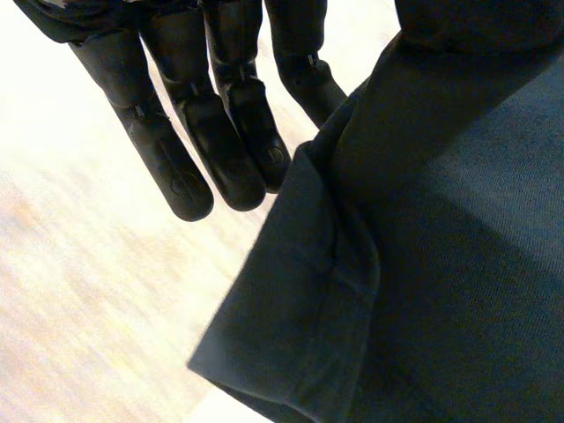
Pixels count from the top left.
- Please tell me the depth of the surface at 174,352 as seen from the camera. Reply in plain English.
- 52.6 cm from the camera.
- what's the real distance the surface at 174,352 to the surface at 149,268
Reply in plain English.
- 13.5 cm
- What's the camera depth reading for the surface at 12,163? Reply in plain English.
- 47.0 cm, roughly.
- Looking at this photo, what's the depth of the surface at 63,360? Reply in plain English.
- Roughly 47.6 cm from the viewpoint.
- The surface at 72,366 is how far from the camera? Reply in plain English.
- It's about 47.9 cm away.
